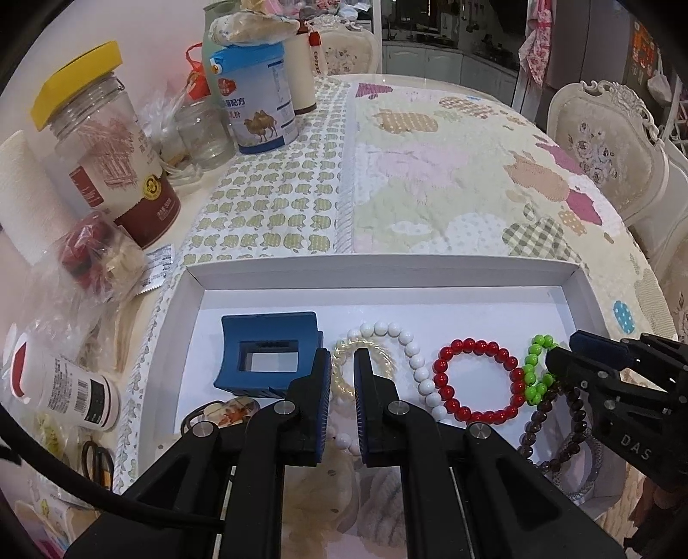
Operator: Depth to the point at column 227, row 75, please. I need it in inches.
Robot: 8.9 inches
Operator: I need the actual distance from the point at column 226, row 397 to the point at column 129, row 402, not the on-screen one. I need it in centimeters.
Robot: 10.5 centimeters
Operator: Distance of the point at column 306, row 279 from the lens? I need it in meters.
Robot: 0.194 meters
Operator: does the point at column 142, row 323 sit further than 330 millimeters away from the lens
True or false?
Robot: false
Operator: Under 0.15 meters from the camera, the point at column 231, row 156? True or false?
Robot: false
